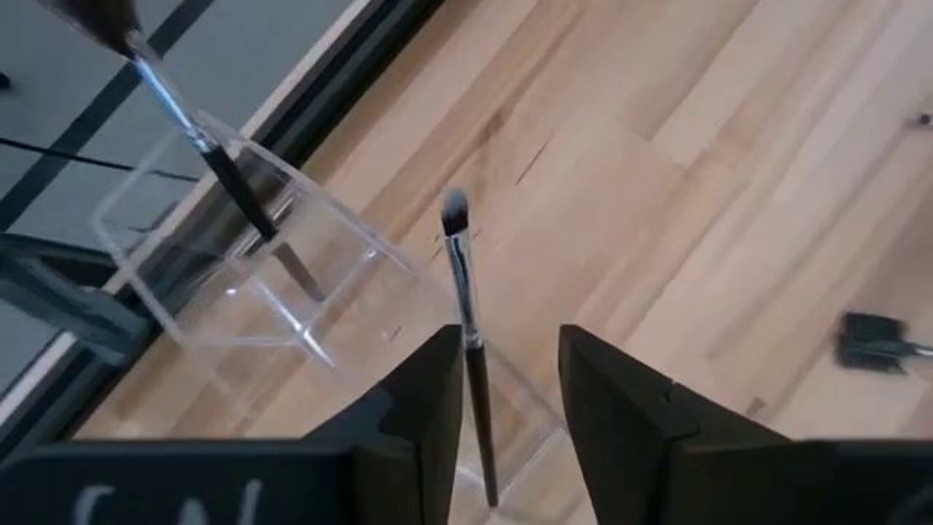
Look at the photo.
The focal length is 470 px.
The off-center distance of the dark-handled brush at pixel column 872, row 349 from the gripper centerline is 17 centimeters right.
In the gripper's forward direction, the gap from the tips to the dark-handled brush at pixel column 872, row 349 measures 9 centimeters.
In my own camera frame, to point at the dark-handled brush at pixel column 872, row 349 I have to go down.
